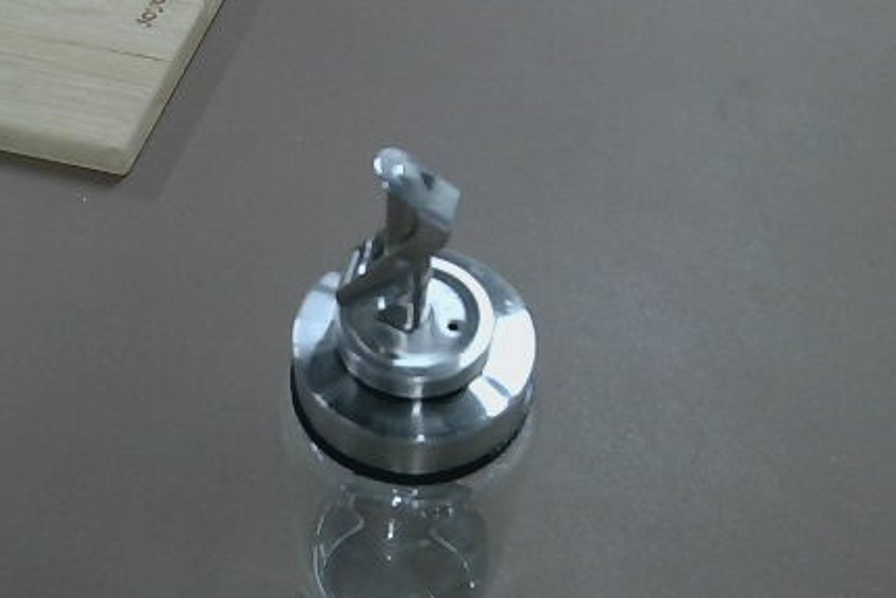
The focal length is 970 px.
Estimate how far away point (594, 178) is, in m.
0.44
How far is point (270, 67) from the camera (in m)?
0.49
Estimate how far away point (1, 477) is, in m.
0.37
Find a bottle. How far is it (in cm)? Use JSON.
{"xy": [412, 385], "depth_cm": 18.8}
